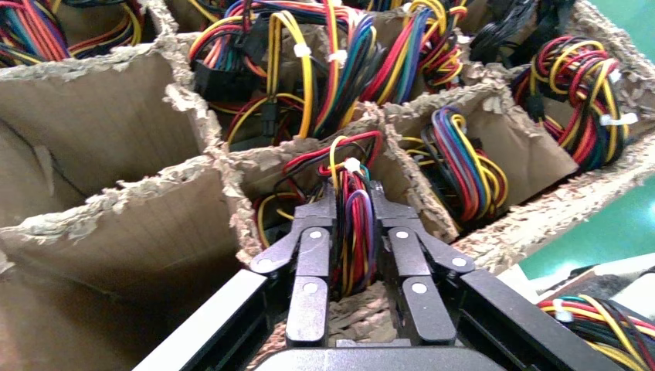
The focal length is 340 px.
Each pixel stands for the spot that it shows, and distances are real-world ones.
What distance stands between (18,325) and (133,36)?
183 mm

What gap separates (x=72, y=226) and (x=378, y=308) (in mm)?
130

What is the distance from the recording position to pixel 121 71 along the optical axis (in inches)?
7.10

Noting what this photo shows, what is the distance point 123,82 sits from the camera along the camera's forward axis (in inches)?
7.34

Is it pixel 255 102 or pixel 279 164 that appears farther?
pixel 255 102

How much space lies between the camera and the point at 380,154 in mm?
201

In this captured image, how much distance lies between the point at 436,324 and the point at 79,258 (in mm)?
168

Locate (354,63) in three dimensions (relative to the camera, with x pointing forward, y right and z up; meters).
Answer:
(0.163, 0.012, 0.061)

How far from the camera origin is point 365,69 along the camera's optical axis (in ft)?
0.547

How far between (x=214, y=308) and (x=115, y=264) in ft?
0.459

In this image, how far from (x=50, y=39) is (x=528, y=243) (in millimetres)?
251

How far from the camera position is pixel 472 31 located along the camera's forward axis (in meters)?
0.245

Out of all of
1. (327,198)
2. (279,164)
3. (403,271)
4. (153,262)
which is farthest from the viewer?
(153,262)

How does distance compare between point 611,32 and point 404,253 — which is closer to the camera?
point 404,253

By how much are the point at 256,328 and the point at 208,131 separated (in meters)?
0.111

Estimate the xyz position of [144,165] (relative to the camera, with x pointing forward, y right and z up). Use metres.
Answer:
(0.248, -0.138, 0.018)

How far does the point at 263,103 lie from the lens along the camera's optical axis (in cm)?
20.8

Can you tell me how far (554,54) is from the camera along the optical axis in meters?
0.204

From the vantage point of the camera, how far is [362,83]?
0.172m

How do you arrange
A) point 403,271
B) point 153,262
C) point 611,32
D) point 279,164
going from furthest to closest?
1. point 611,32
2. point 153,262
3. point 279,164
4. point 403,271

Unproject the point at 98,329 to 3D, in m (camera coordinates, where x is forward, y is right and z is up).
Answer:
(0.186, -0.129, -0.078)

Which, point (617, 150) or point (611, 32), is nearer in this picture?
point (617, 150)

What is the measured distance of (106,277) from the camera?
194 mm
